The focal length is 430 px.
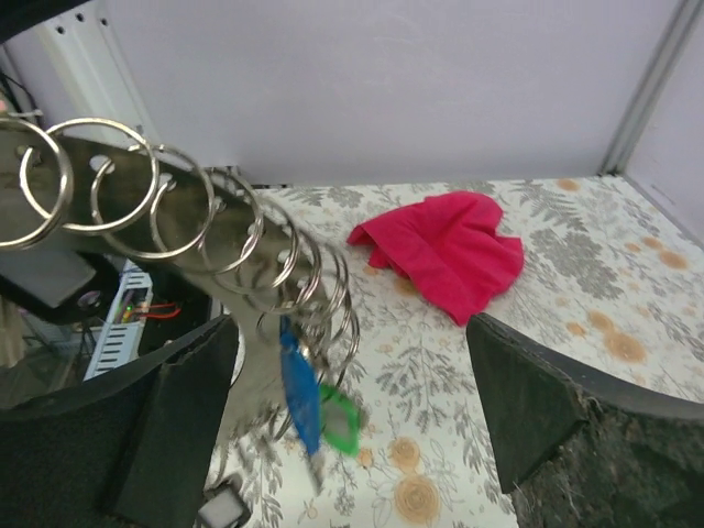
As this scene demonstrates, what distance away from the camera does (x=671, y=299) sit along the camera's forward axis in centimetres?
56.5

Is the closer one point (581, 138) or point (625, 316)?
point (625, 316)

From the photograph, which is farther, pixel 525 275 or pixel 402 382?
pixel 525 275

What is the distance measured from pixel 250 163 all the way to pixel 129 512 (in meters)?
0.731

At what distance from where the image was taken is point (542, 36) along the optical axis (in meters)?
0.675

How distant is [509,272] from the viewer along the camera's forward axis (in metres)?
0.556

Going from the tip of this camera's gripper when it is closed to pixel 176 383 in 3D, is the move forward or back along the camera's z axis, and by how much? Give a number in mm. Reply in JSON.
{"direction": "back", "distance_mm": 50}

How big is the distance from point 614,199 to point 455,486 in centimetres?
59.7

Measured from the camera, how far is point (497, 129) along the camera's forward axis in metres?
0.774

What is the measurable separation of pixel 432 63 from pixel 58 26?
513 mm

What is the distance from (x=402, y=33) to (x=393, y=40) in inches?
0.62

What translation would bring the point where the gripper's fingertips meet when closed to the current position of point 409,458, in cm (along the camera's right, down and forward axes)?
(5.1, 15.7, 24.9)

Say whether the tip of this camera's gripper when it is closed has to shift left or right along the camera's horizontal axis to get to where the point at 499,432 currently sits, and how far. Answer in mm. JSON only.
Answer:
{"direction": "right", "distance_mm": 41}

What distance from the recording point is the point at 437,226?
564 mm

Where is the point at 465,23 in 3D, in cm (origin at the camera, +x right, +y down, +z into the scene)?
(16.7, -37.2, 64.7)

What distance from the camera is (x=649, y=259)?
2.051ft

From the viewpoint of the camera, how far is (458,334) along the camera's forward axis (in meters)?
0.506

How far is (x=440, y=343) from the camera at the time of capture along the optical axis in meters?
0.496

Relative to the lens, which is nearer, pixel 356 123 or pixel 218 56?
pixel 218 56

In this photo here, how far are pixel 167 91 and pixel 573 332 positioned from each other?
2.196ft

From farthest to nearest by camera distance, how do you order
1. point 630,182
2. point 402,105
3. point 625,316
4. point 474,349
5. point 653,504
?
point 630,182, point 402,105, point 625,316, point 474,349, point 653,504

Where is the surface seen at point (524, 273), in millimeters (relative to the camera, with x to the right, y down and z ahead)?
(231, 6, 590)

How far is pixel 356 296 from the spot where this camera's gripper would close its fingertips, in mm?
395

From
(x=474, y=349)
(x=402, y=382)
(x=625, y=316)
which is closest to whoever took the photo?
(x=474, y=349)

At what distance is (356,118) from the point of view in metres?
0.727

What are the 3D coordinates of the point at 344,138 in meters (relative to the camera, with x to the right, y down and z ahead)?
(-0.019, -0.228, 0.749)

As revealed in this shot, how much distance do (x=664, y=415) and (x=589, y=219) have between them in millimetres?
719
